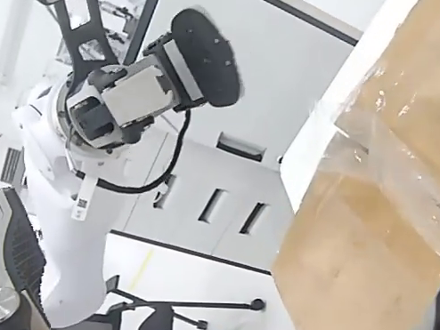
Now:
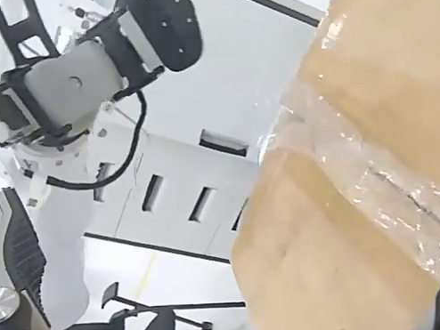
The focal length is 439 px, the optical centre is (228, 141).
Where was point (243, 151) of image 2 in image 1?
[259, 156]
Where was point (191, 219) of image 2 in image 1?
[201, 219]
